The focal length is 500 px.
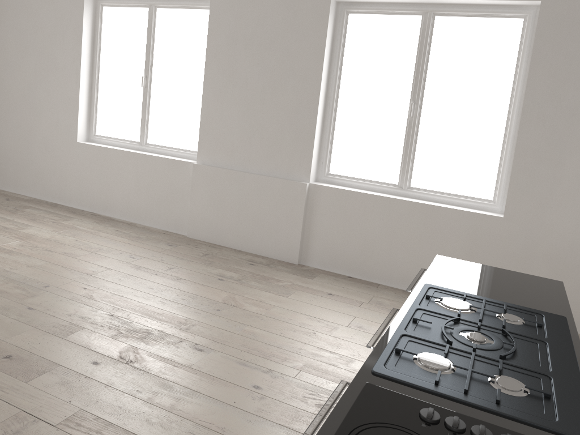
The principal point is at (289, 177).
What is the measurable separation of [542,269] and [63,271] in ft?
13.0

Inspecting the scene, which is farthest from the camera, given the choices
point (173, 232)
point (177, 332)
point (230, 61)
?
point (173, 232)

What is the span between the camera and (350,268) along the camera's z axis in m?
4.83

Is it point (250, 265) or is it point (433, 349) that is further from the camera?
point (250, 265)

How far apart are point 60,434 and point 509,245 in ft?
11.6

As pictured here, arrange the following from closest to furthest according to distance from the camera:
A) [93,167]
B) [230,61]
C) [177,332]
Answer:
[177,332] → [230,61] → [93,167]

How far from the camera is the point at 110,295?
3.76 m

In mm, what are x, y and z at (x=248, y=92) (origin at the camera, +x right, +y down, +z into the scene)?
(-427, -876, 5138)

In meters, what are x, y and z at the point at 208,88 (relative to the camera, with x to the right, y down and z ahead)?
(-0.87, -0.95, 5.34)

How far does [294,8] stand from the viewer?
4857 mm

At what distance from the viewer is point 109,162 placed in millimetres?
5999

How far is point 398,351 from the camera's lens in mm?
1438

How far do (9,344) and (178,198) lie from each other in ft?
9.27

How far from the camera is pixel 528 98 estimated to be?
4.08 metres

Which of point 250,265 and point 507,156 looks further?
point 250,265

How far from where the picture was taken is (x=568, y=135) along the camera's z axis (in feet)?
13.1

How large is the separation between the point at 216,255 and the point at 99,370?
2.27 meters

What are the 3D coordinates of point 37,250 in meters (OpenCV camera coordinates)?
(-2.31, 0.67, 4.56)

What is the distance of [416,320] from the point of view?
1.67 meters

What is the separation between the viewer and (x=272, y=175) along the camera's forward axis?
511 centimetres

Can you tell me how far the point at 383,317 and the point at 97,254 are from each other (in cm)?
265

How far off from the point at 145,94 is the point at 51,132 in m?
1.48

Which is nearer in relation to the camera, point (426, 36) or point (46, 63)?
point (426, 36)
